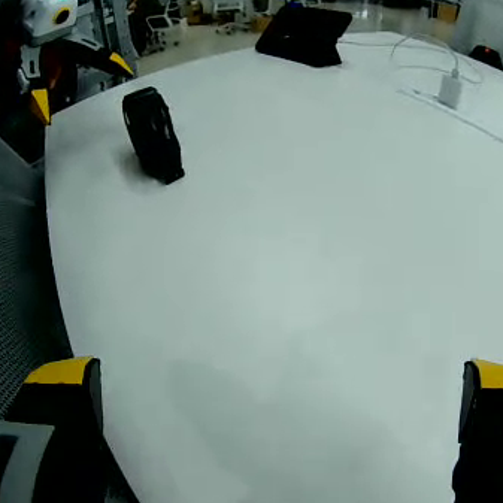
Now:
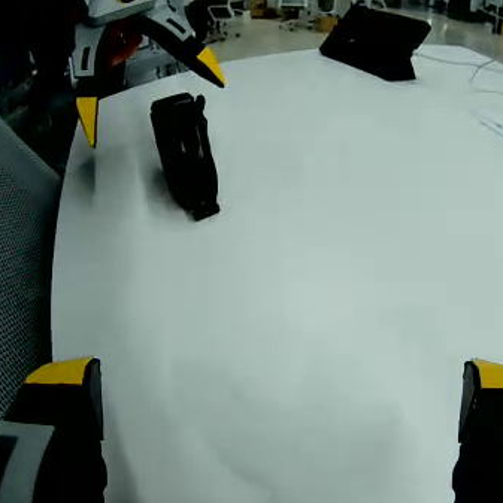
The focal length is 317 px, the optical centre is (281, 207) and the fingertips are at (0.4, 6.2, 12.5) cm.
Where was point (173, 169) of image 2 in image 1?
[145, 146]
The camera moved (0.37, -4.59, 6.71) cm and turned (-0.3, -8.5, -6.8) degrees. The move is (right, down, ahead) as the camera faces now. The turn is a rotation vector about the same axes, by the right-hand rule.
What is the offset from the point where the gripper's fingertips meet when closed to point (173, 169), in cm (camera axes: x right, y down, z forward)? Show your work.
Match in image 1: (145, 146)
Lens distortion: too large to triangulate
Depth by eye ≈ 25.4 cm
Right of the camera ≈ -9.1 cm
Down from the camera ≈ -3.2 cm
Offset = (right, down, depth) - fingertips = (-9.1, -3.2, 25.4) - (0.4, 6.2, 12.5) = (-9.5, -9.4, 12.9) cm
Would the fingertips close on that exact spot? no
